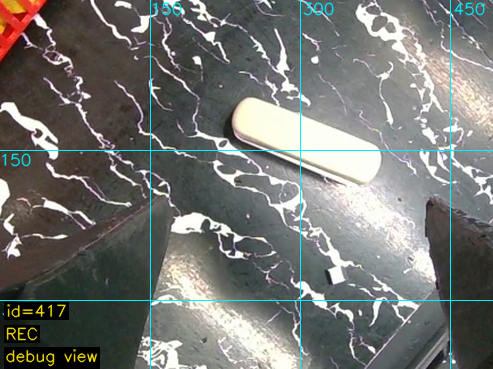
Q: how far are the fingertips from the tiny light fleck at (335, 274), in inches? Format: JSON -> {"result_in": 8.1}
